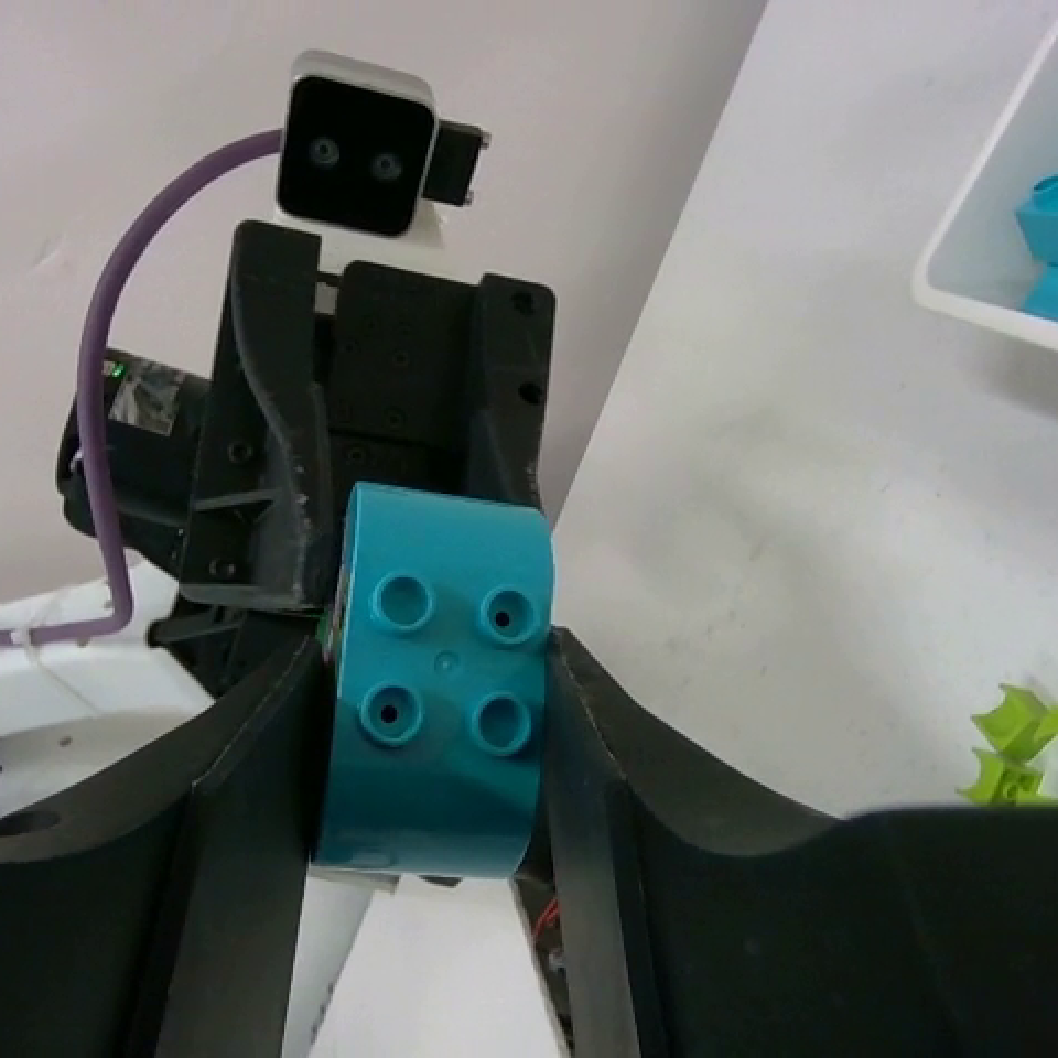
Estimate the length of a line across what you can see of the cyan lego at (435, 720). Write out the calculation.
Physical span ≈ 5.7 cm
Endpoints: (422, 872), (456, 499)
Span in the image = √((456 − 422)² + (872 − 499)²) = 375 px
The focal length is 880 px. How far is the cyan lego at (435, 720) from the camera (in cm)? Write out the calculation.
Distance = focal length × physical span ÷ span in the image = 880 × 5.7 ÷ 375 = 13.4 cm
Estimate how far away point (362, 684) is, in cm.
12.5
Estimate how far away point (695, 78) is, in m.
0.69
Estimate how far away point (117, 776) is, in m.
0.09
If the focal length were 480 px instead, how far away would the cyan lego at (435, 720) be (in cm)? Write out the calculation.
Distance = focal length × physical span ÷ span in the image = 480 × 5.7 ÷ 375 = 7.3 cm
